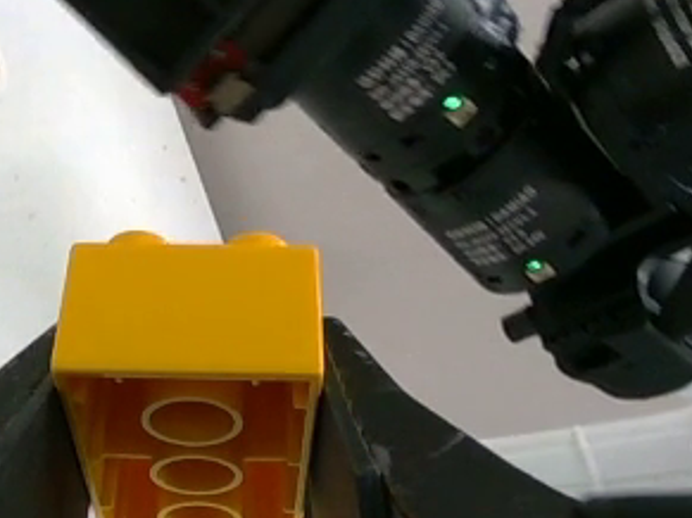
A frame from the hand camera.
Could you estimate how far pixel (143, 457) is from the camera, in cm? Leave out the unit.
13
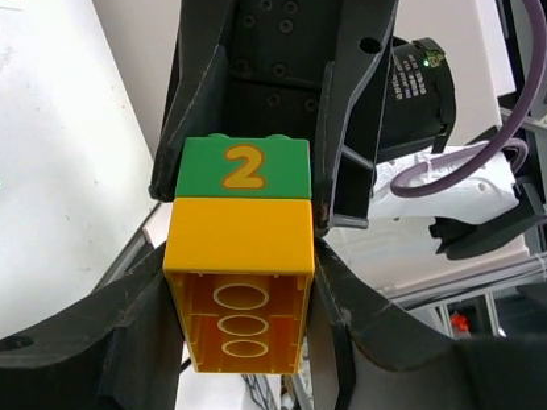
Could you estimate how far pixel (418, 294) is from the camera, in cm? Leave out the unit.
89
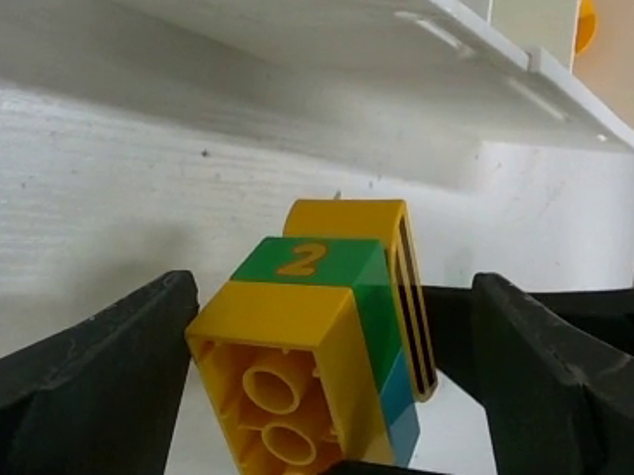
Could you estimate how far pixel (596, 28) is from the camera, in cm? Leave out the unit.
34
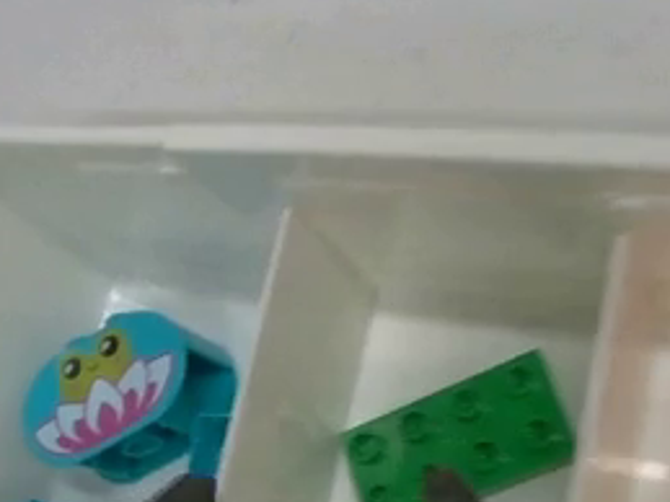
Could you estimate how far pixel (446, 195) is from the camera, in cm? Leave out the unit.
24
